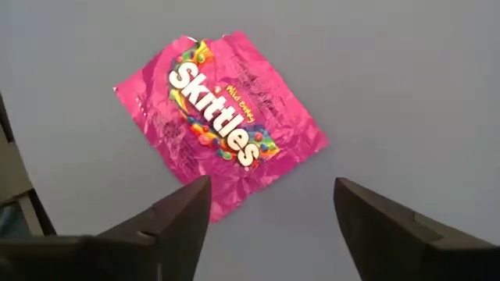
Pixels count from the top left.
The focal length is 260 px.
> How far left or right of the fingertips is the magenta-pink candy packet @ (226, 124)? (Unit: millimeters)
left: 24 mm
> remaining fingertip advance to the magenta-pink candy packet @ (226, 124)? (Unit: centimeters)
3.0 cm
